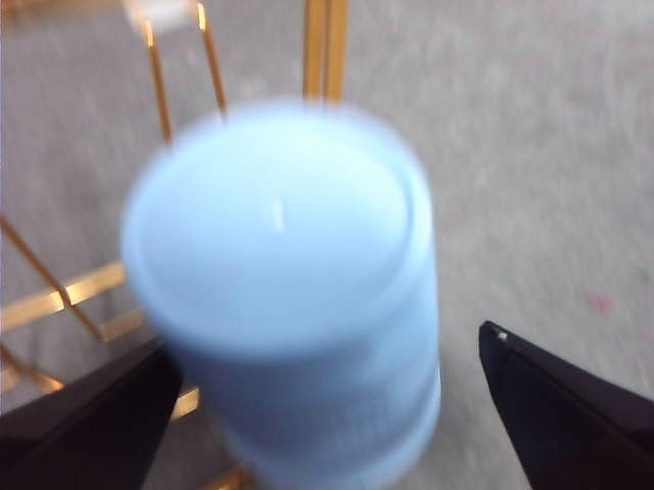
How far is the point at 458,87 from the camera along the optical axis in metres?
0.376

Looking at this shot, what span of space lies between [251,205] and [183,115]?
282mm

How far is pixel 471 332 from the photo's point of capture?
0.241m

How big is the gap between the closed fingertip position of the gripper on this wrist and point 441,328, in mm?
123

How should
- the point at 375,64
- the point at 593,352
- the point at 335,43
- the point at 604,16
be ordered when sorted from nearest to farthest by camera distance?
the point at 335,43, the point at 593,352, the point at 375,64, the point at 604,16

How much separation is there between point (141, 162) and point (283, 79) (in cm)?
13.4

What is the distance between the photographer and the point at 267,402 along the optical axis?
0.084 meters

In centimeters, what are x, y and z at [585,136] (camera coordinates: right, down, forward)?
(18.5, -8.1, 34.5)

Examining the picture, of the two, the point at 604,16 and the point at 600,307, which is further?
the point at 604,16

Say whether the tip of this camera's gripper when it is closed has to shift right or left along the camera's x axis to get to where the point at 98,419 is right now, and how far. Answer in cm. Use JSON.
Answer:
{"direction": "left", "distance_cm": 4.5}

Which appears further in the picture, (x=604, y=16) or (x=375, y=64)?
(x=604, y=16)

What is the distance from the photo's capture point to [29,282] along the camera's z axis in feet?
0.809

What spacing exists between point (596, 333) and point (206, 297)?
0.234 meters

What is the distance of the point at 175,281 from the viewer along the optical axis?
7.5cm

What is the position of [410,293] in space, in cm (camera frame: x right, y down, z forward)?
(1.4, 0.9, 8.3)

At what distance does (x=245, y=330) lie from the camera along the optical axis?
0.071 metres

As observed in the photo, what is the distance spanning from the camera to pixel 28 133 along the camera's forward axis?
317 mm

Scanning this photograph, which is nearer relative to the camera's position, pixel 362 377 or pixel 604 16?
pixel 362 377

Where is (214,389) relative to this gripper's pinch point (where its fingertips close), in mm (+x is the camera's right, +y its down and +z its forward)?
(-22, 0, -47)

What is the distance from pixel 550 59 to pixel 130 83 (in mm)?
351

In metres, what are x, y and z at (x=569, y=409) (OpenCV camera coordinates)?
(0.046, 0.032, 0.092)

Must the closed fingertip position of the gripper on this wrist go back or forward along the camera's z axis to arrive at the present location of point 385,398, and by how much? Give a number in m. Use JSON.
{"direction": "back", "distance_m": 0.034}

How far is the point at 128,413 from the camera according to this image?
100 mm

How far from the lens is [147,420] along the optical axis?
10.7 centimetres

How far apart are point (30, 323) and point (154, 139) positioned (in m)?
0.144

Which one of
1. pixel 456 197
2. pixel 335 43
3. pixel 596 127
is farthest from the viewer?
pixel 596 127

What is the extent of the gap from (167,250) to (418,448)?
16.6 cm
